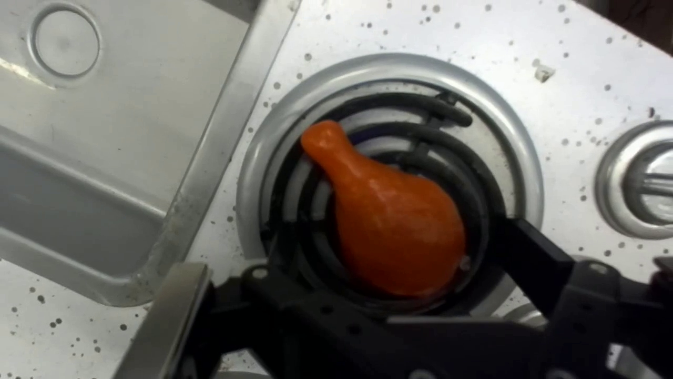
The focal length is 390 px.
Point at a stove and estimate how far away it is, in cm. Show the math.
Pixel: (426, 120)
Edge pixels: (263, 122), (489, 225)
Size in the image = sqrt((489 - 263)^2 + (225 - 122)^2) = 248 px
Physical size ≈ 9.9 cm
Depth = focal length * physical size / size in the image = 390 * 9.9 / 248 = 15.6 cm
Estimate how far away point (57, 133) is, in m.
0.234
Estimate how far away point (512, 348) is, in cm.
8.8
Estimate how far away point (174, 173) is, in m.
0.235
